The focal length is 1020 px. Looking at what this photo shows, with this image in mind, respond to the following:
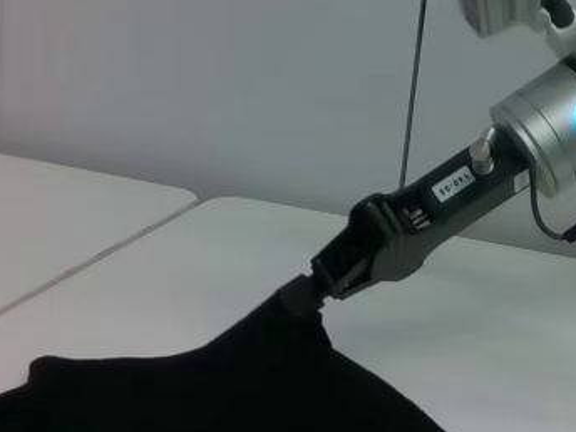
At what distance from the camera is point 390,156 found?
845 millimetres

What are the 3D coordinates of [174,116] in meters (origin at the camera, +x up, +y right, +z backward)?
(0.087, -0.099, -0.896)

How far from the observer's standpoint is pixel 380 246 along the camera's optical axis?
0.52m

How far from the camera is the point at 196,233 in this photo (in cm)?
77.7

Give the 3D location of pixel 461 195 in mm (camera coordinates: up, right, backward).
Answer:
(10, 88, -513)

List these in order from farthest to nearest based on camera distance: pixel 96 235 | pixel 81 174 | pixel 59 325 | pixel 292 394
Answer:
pixel 81 174
pixel 96 235
pixel 59 325
pixel 292 394

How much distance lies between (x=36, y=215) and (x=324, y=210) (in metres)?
0.24

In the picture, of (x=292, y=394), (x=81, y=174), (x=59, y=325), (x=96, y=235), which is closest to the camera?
(x=292, y=394)

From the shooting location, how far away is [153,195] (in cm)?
85.8

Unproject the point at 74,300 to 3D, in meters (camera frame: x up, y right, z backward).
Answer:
(-0.051, -0.130, -0.640)

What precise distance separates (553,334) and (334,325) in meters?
0.14

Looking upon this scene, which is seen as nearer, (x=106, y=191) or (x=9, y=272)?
(x=9, y=272)

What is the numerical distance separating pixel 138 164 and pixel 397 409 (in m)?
0.48

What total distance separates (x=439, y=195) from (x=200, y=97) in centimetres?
41.0

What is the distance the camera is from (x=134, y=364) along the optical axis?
0.54 metres

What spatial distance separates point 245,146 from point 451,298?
0.27m

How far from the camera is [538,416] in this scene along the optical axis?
1.772 feet

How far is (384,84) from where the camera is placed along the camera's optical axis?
830mm

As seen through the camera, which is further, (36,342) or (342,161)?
(342,161)

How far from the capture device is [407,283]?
2.340 feet

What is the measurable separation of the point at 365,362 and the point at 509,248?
0.27 meters

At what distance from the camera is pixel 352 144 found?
0.85 meters

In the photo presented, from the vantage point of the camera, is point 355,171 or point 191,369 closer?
point 191,369
